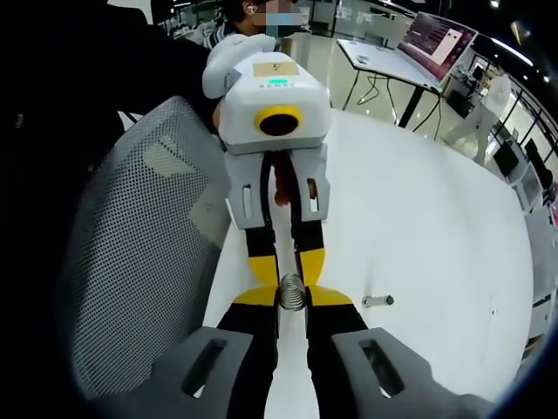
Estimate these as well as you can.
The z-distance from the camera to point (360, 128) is 38.0 centimetres.
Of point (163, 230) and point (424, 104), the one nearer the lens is point (163, 230).
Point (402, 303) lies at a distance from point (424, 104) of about 333.9 centimetres.
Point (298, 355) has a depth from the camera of 16.9 centimetres.
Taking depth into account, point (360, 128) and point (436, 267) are 33.5 centimetres apart.
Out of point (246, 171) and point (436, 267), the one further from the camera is point (436, 267).
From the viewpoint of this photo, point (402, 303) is 19.8 centimetres away.
